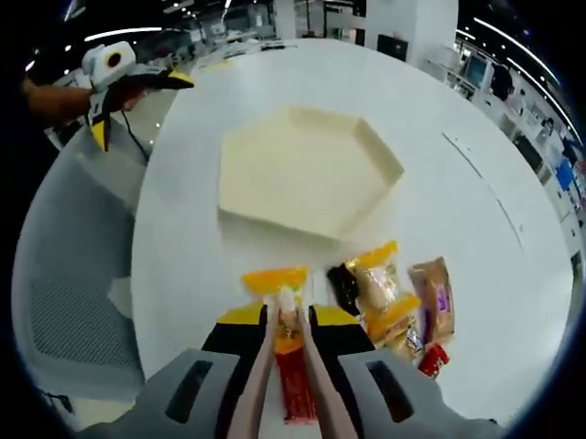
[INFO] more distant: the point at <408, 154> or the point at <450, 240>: The point at <408, 154>.
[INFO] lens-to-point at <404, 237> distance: 7.1 inches.
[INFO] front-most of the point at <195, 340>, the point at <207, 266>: The point at <195, 340>.
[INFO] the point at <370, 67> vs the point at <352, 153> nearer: The point at <352, 153>.
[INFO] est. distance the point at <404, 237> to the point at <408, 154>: 6.0 inches.
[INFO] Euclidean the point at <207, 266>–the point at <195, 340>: 3.0 inches.
